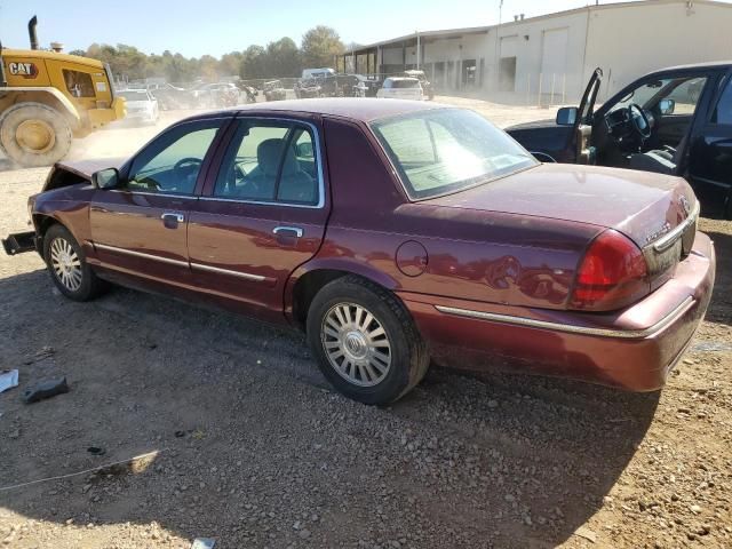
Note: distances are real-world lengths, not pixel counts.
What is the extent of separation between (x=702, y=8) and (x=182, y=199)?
106 feet

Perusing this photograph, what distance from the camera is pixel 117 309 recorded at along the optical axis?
16.2ft

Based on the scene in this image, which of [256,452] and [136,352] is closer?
[256,452]

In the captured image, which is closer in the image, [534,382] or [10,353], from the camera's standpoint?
[534,382]

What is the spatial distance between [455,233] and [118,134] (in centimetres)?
1943

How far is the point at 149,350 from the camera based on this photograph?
4211mm

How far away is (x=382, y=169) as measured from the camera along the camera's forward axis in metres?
3.11

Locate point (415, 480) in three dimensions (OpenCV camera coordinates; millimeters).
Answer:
(228, 945, 2746)

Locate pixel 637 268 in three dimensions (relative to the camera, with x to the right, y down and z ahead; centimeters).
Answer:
(116, -3, 256)

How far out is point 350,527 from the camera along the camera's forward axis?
249 centimetres

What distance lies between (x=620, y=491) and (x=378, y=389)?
1.26 metres

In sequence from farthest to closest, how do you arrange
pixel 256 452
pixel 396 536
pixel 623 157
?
1. pixel 623 157
2. pixel 256 452
3. pixel 396 536

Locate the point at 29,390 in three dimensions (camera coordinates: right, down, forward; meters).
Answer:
(-2.06, 0.71, 3.68)

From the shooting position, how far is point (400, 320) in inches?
120

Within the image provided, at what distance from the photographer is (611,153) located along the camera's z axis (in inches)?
256

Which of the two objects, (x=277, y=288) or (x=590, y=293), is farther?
(x=277, y=288)

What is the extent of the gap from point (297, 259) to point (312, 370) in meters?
0.82

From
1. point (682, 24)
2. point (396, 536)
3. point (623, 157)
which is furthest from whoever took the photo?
point (682, 24)

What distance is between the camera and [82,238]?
4.78m

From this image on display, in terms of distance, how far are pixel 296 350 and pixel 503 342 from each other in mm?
1750

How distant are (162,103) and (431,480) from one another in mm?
36671

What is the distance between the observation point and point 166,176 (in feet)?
13.8

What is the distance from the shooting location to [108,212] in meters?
4.45
